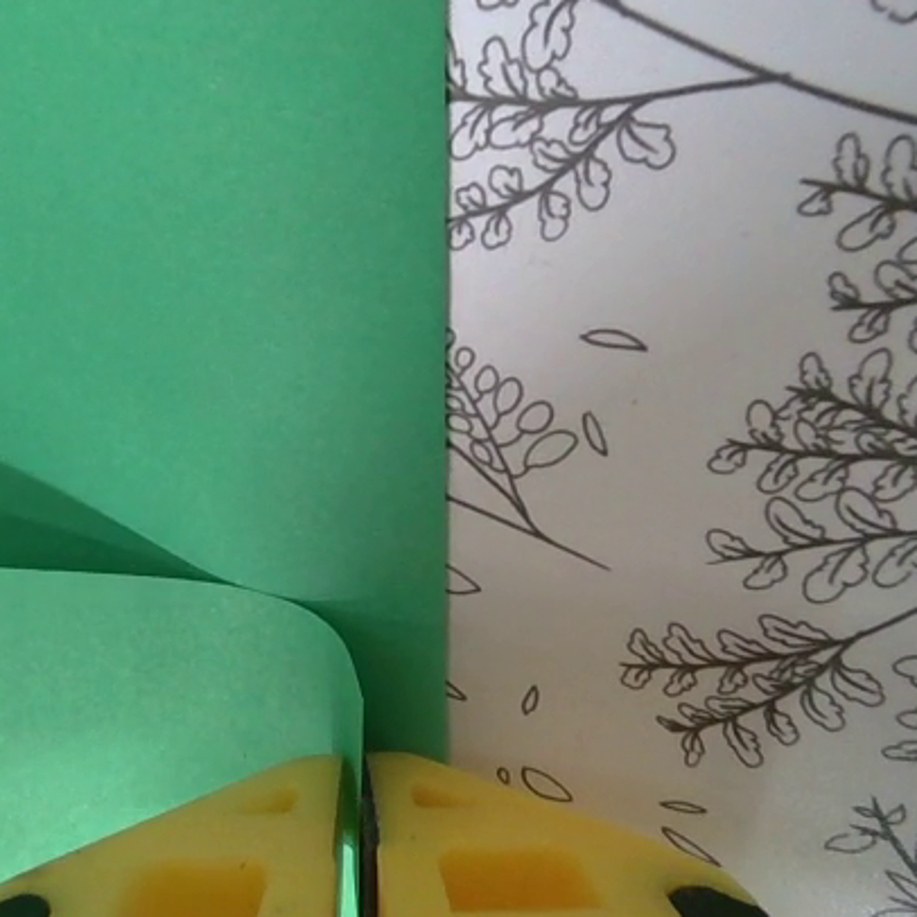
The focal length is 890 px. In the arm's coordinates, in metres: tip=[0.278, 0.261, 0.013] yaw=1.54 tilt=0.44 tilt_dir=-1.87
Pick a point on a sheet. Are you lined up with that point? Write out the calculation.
Sheet: pixel (66, 254)
Where the gripper would land: (363, 777)
Offset right in the picture ≈ -0.032 m
Offset up in the picture ≈ 0.055 m
Picture right, in the arm's axes = (cos(yaw), sin(yaw)) = (cos(1.54), sin(1.54)) = (0.031, 1.000)
Picture up, in the arm's axes = (-sin(yaw), cos(yaw)) = (-1.000, 0.031)
Move = offset right × picture right + offset up × picture up = -0.032 × (0.031, 1.000) + 0.055 × (-1.000, 0.031) = (-0.056, -0.030) m
Target = tip + move = (0.278, 0.261) + (-0.056, -0.030) = (0.222, 0.231) m
Length of the move = √((-0.056)² + (-0.030)²) = 0.064 m
Lined up (within 0.02 m)? 0.064 ≥ 0.02, so no
